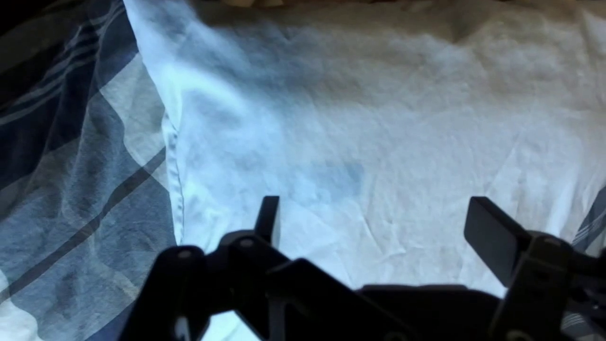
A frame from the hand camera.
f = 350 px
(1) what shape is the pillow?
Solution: it looks roughly rectangular, though not all of it is in view.
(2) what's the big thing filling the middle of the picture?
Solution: a white pillow
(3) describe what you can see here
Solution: a pale, wrinkled pillow lies on dark blue, grey and white patterned fabric. black gripper parts reach in from the bottom edge, and the light is uneven, with a bluish tint on the left side of the pillow.
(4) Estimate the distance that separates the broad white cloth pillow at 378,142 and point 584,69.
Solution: The distance is about 16.4 centimeters.
